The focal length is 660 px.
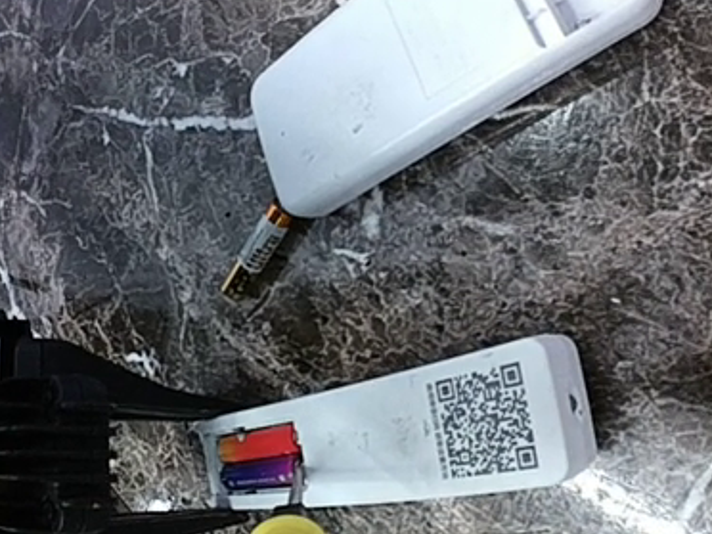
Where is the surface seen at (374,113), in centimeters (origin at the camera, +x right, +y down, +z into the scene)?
(0.6, -4.3, 18.2)

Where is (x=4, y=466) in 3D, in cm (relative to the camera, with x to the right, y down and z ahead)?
(-7.1, 4.1, 11.6)

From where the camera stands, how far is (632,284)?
0.154 m

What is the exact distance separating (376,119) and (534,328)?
0.072 metres

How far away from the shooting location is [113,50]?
0.312 m

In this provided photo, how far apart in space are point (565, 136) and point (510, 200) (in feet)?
0.077

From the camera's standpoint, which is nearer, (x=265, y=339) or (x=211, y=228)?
(x=265, y=339)

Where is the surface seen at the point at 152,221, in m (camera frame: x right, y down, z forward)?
(-0.092, -0.021, 0.288)

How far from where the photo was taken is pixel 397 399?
0.171 metres

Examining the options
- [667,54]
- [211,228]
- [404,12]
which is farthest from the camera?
[211,228]

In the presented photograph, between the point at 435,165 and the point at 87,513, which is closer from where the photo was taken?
the point at 87,513

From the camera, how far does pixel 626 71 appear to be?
153 millimetres

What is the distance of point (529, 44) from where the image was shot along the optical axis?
15.2 centimetres

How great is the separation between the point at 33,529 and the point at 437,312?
0.407ft

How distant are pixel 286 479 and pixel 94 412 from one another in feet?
0.294

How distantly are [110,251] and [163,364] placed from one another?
71 millimetres

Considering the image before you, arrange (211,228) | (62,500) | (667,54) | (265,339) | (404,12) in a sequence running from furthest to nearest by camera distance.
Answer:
(211,228), (265,339), (404,12), (667,54), (62,500)

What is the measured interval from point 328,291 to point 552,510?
101 millimetres

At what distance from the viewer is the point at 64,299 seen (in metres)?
0.352

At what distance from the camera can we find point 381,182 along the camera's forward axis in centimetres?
20.4

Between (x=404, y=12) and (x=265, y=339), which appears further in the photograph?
(x=265, y=339)

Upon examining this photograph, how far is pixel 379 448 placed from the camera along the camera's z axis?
0.574 feet

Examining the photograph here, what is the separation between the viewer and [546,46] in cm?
15.1
